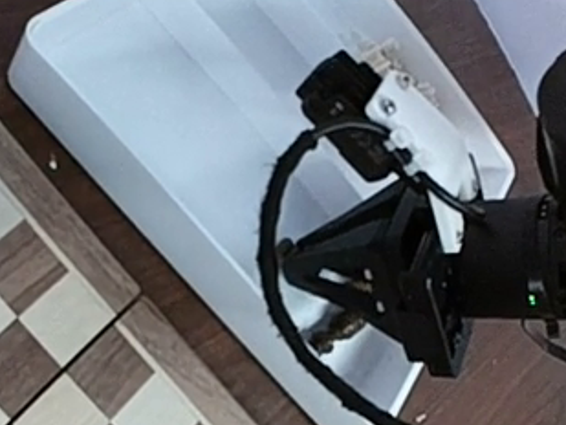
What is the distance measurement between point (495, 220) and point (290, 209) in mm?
134

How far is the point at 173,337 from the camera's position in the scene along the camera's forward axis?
26.7cm

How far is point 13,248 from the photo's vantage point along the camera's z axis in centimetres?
23.7

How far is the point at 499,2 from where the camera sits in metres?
0.677

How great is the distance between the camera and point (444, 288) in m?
0.264

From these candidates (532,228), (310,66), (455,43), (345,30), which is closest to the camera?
(532,228)

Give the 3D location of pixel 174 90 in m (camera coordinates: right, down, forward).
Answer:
(-0.060, -0.070, 0.343)

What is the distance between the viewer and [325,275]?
32.8 centimetres

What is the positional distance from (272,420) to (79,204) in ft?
0.492

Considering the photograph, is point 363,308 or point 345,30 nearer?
point 363,308

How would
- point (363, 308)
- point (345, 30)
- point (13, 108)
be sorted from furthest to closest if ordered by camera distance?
point (345, 30) → point (363, 308) → point (13, 108)

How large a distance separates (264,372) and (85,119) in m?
0.160

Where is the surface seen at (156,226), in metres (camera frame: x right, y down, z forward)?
(-0.061, 0.006, 0.293)

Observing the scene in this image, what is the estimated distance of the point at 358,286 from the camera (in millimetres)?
325

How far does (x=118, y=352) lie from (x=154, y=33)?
19.2 cm

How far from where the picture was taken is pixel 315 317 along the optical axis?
349 millimetres

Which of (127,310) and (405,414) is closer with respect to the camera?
(127,310)

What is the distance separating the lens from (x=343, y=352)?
352 millimetres

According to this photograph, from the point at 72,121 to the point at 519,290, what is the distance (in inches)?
8.48

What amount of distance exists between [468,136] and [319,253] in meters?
0.224

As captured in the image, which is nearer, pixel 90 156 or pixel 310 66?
pixel 90 156

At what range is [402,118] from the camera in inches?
9.80

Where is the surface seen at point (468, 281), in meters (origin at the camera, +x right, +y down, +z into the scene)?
(0.083, 0.029, 0.267)
